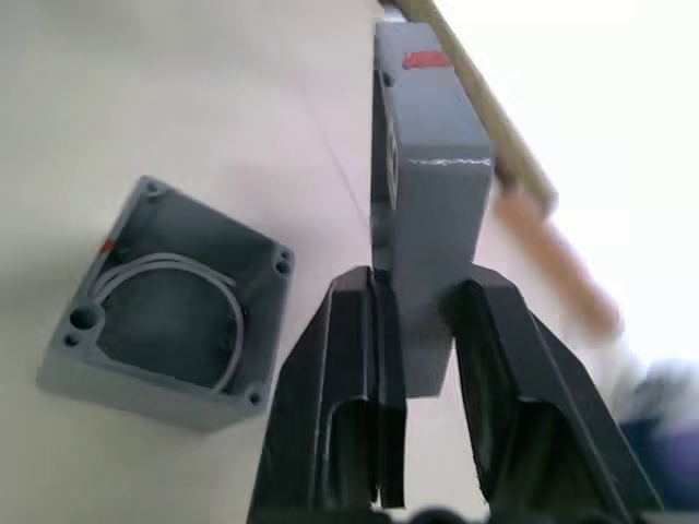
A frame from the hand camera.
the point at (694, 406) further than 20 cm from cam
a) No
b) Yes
b)
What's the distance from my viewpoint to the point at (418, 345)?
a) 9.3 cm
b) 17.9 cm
a)
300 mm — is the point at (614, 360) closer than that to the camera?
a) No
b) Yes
a)
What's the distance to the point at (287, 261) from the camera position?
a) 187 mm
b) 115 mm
a)
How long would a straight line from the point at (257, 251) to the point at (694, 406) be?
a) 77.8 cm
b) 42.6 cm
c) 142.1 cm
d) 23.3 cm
b)
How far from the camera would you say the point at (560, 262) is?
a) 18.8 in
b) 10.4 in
a)
